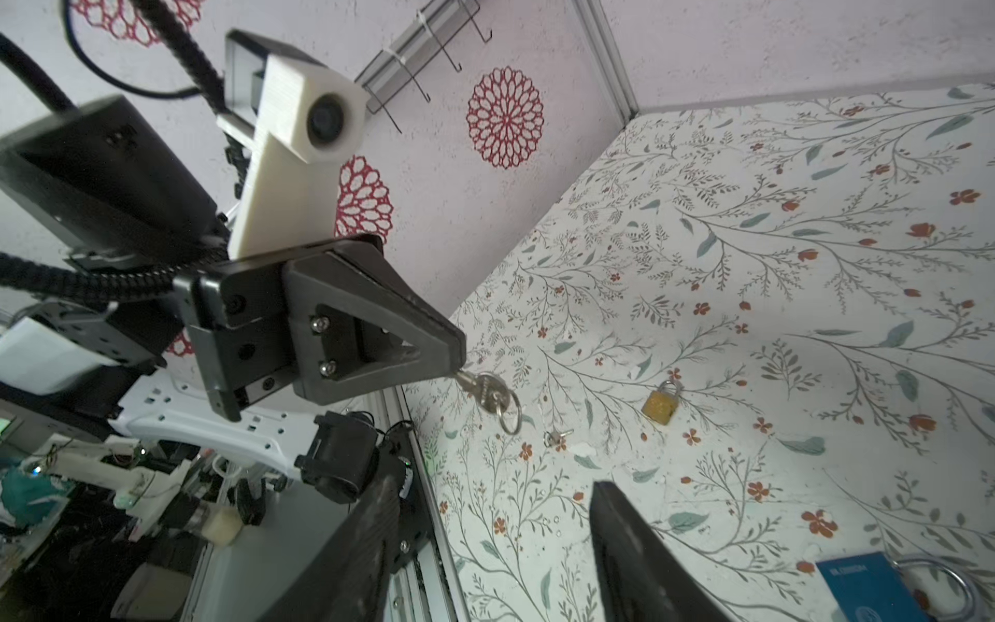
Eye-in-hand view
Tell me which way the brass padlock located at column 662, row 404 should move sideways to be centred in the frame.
Left.

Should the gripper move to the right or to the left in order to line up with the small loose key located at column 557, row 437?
Right.

